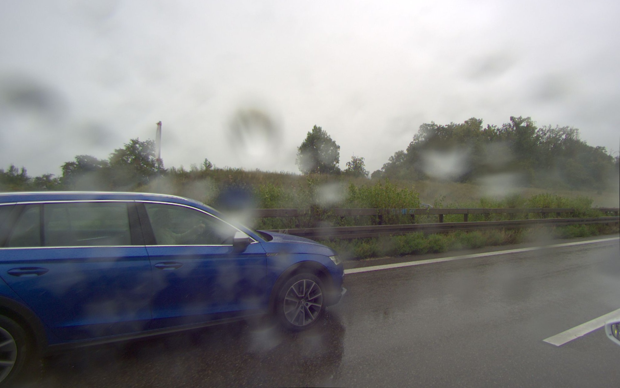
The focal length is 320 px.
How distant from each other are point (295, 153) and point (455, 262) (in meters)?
57.3

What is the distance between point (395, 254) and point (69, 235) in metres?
7.37

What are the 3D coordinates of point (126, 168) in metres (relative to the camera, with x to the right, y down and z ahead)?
(-33.57, -4.81, 57.49)

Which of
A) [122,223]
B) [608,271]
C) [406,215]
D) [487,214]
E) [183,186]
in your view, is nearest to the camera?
[122,223]

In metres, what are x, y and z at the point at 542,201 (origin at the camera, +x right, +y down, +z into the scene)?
(10.10, 0.22, 13.92)

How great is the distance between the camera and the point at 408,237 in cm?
873

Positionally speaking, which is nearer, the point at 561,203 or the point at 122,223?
the point at 122,223

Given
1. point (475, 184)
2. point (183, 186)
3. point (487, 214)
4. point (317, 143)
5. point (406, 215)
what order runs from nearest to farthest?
point (406, 215)
point (487, 214)
point (183, 186)
point (317, 143)
point (475, 184)

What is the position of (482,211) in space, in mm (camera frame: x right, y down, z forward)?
(6297, 552, 11731)

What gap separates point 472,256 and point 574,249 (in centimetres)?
288

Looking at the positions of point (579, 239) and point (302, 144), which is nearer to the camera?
point (579, 239)

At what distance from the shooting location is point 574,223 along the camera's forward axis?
572 inches

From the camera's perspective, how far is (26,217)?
2.59m

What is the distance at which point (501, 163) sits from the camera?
260 feet

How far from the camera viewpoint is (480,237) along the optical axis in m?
10.4

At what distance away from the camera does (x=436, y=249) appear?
30.1ft

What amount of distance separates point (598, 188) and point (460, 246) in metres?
7.68

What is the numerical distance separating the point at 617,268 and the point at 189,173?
3515 cm

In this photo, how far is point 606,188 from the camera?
41.5 ft

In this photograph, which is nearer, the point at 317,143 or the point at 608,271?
the point at 608,271

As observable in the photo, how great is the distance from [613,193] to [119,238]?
16586mm

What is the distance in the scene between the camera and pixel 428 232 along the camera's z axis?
9.50m

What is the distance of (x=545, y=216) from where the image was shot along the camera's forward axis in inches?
530
